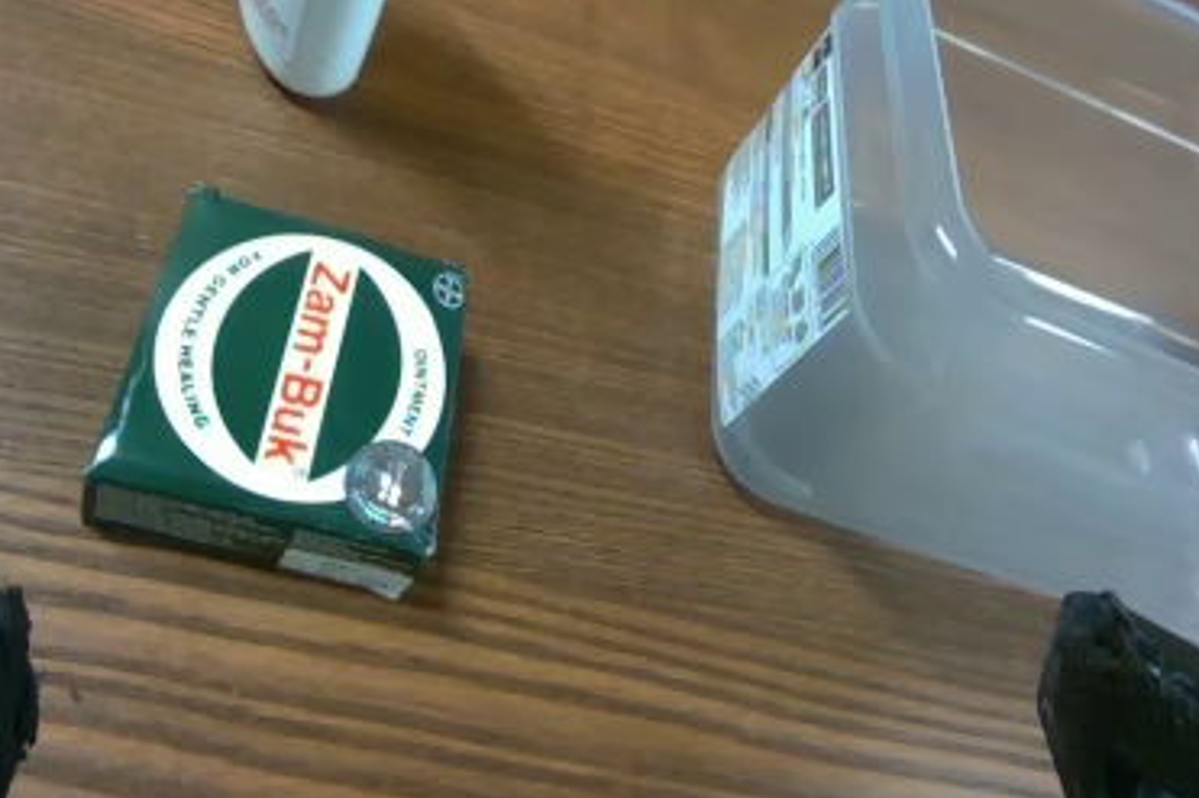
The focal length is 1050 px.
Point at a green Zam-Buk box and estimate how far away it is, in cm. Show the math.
Pixel: (273, 450)
Opposite edges: (245, 560), (348, 237)
Apparent size = √((348 − 245)² + (560 − 237)²) = 339 px
Real size ≈ 6.6 cm
Distance = focal length × real size ÷ apparent size = 1050 × 6.6 ÷ 339 = 20.4 cm
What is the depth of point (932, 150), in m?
0.189
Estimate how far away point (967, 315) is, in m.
0.174
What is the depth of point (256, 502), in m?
0.183
